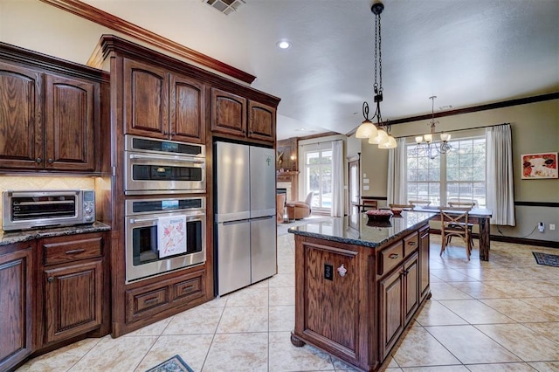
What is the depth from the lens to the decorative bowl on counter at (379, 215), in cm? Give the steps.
Edges: (366, 214), (393, 214)
Real size parallel to the image plane ≈ 25.9 cm
Apparent size = 393 - 366 = 27 px
Focal length ≈ 260 px
Distance = focal length × real size / apparent size = 260 × 25.9 / 27 = 249.4 cm
